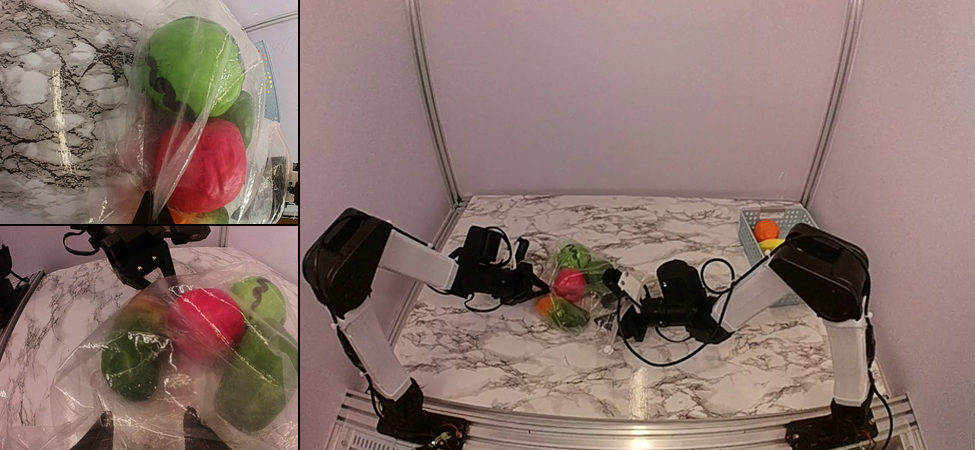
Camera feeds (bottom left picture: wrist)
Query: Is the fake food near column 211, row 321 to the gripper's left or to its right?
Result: Right.
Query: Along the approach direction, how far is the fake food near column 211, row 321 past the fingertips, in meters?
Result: 0.049 m.
